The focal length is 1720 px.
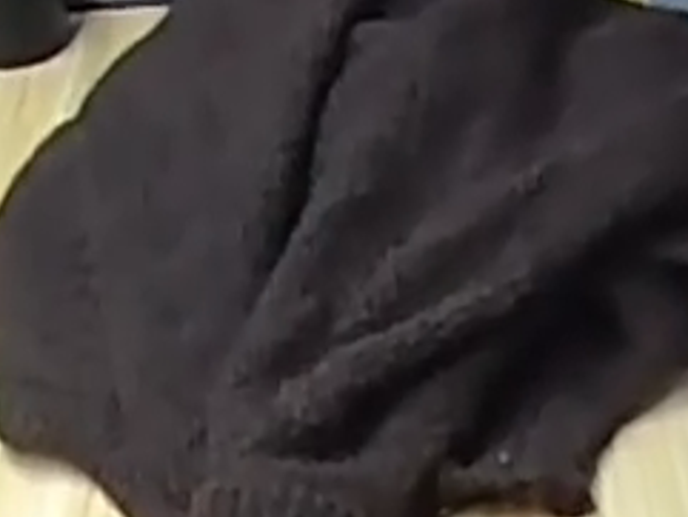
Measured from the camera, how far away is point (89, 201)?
920mm

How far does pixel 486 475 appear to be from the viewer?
2.633 ft

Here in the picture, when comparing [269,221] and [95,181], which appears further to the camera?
[95,181]

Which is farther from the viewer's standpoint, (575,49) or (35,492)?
(575,49)

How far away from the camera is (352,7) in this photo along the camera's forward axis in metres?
0.906

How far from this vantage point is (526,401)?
837 millimetres

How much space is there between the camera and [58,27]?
1266 millimetres

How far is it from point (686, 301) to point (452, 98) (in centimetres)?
15.7

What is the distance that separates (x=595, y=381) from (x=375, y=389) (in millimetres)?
123

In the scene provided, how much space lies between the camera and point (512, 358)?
0.834m

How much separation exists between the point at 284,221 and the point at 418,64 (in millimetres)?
114

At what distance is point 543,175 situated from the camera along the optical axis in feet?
2.862

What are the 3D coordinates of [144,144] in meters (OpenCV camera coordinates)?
(-0.108, -0.062, 0.929)

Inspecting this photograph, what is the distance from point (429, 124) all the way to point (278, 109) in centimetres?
7.8

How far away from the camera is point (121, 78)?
3.230ft

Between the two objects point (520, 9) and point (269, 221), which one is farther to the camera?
point (520, 9)

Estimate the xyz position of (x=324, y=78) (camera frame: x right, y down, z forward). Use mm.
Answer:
(-10, -93, 890)

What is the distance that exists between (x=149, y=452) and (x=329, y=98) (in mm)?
204

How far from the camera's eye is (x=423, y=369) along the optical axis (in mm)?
814

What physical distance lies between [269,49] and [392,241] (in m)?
0.127

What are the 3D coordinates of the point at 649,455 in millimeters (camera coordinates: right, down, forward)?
(149, 96, 847)
